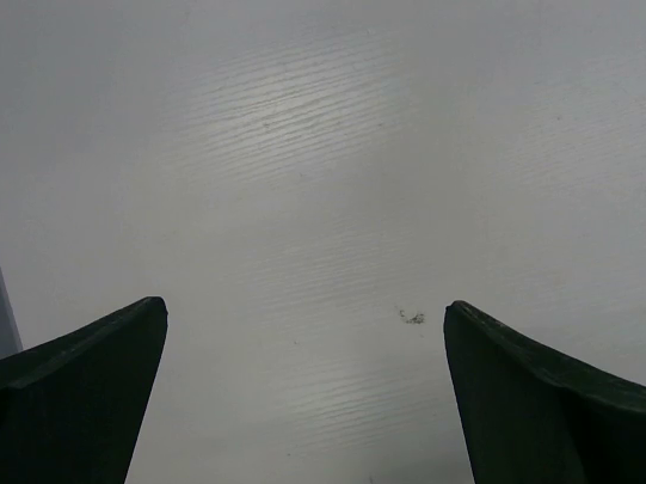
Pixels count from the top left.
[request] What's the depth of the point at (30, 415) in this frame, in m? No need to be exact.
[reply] 0.08 m.
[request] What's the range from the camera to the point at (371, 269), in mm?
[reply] 310 mm.
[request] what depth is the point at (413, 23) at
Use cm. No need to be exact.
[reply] 30 cm.
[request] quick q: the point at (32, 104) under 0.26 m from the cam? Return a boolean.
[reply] False
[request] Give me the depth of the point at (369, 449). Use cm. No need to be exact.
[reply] 31 cm.
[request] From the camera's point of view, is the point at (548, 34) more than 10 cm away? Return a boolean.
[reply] True
